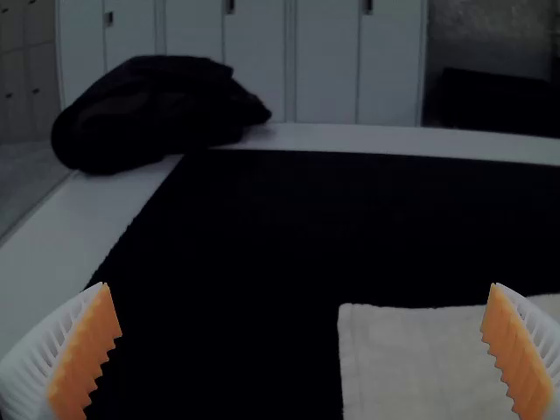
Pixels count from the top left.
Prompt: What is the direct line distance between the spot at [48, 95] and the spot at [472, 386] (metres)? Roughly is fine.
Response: 4.1m.

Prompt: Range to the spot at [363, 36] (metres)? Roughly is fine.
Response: 3.2m.

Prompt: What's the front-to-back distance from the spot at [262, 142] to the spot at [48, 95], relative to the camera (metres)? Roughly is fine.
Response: 2.5m.

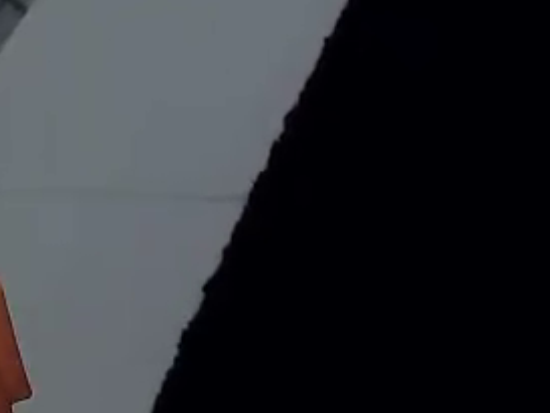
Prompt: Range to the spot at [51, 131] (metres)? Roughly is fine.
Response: 0.5m.

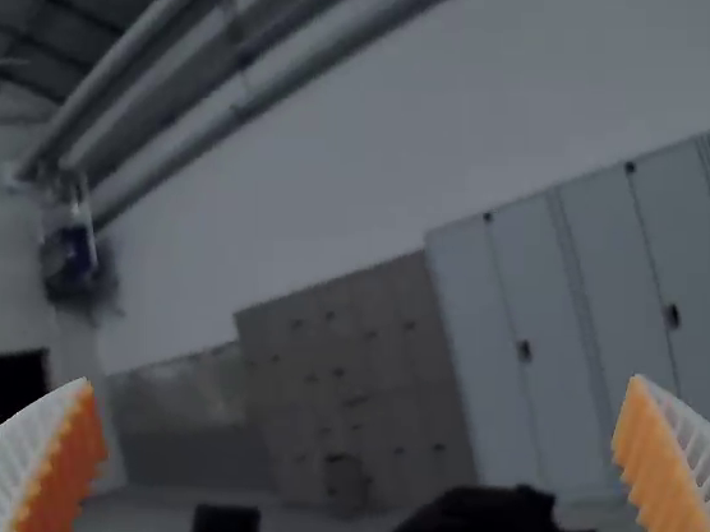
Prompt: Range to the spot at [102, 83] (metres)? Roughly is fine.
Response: 6.1m.

